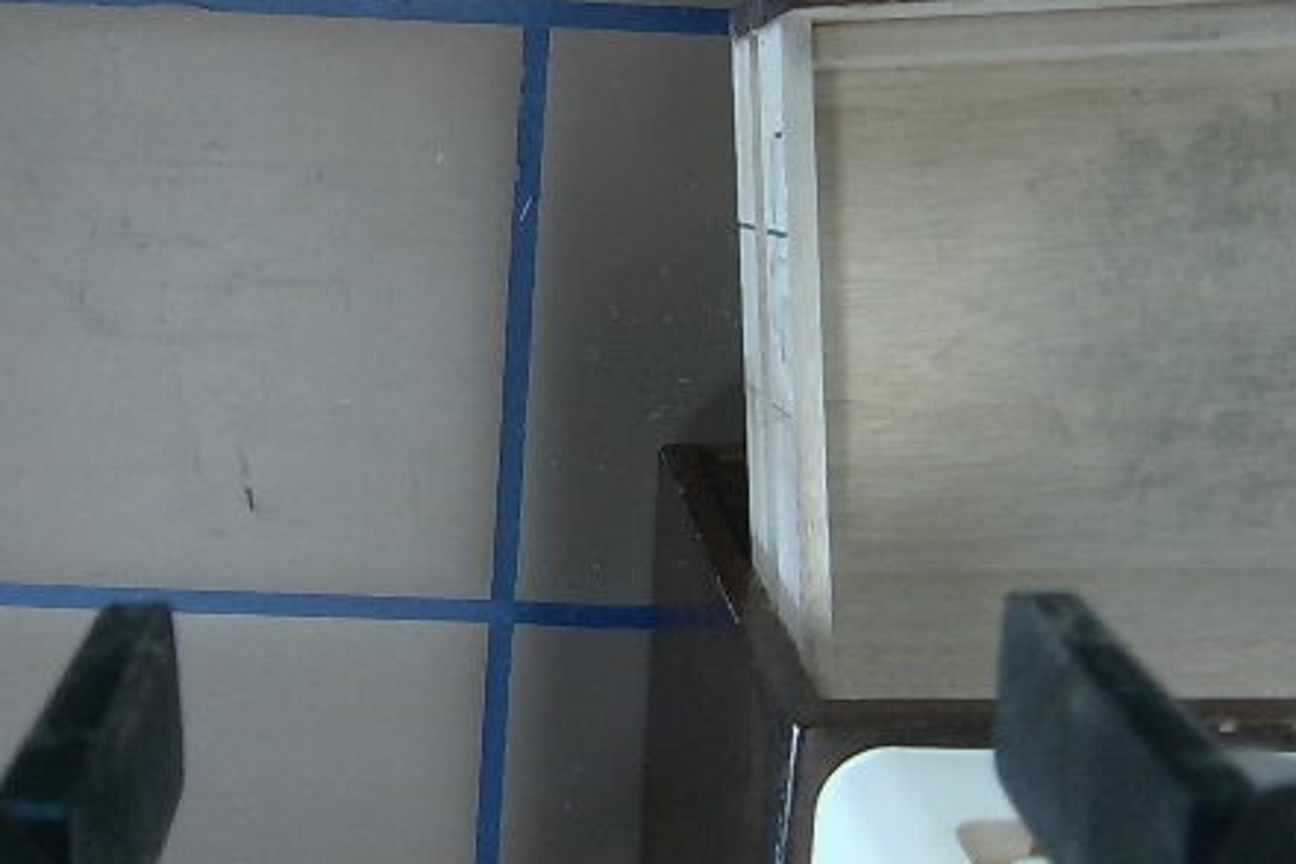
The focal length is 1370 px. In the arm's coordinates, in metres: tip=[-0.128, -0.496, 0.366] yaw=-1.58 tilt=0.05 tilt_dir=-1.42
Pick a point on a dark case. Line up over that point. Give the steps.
Dark case: at (703, 609)
Where the gripper would land: (491, 192)
Gap right in the image ≈ 0.062 m
Gap up in the image ≈ -0.122 m
Image right, in the arm's axes = (cos(yaw), sin(yaw)) = (cos(-1.58), sin(-1.58)) = (-0.009, -1.000)
Image up, in the arm's axes = (-sin(yaw), cos(yaw)) = (1.000, -0.009)
Move = gap right · image right + gap up · image up = 0.062 · (-0.009, -1.000) + (-0.122) · (1.000, -0.009) = (-0.123, -0.061) m
Target = tip + move = (-0.128, -0.496) + (-0.123, -0.061) = (-0.251, -0.557) m
Length of the move = √((-0.123)² + (-0.061)²) = 0.137 m
Lined up before moving (within 0.02 m)? 0.137 ≥ 0.02, so no
